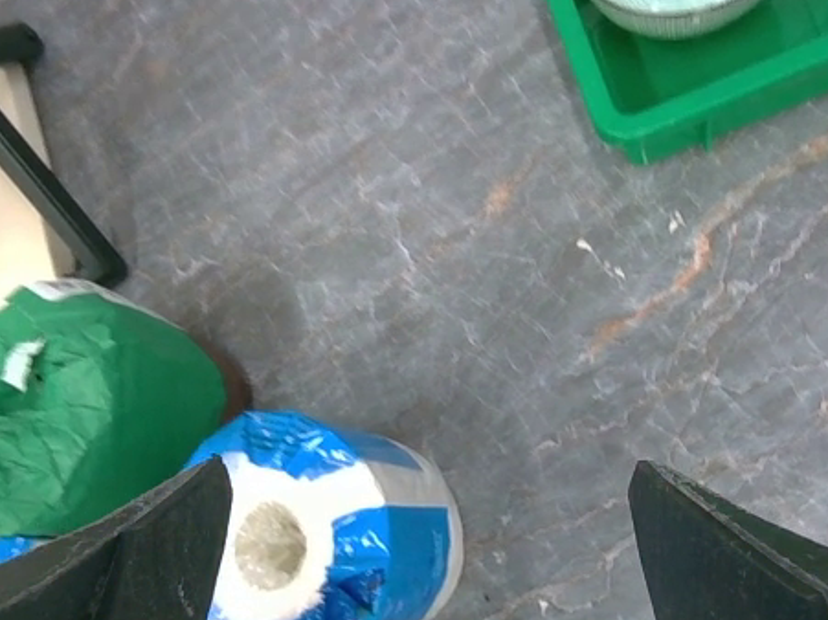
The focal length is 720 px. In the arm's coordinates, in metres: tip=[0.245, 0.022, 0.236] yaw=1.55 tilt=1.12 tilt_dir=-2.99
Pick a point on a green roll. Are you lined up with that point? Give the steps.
Green roll: at (83, 398)
Spot straight below the gripper: (583, 512)
Gap right in the image ~ -0.200 m
Gap up in the image ~ 0.049 m
Image right, in the arm's axes = (cos(yaw), sin(yaw)) = (cos(1.55), sin(1.55)) = (0.021, 1.000)
Image up, in the arm's axes = (-sin(yaw), cos(yaw)) = (-1.000, 0.021)
Move = gap right * image right + gap up * image up = -0.200 * (0.021, 1.000) + 0.049 * (-1.000, 0.021) = (-0.053, -0.199) m
Goal = tip + move = (0.245, 0.022) + (-0.053, -0.199) = (0.192, -0.177) m
Length of the move = sqrt((-0.053)**2 + (-0.199)**2) = 0.206 m
Lined up (within 0.02 m)? 0.206 >= 0.02, so no
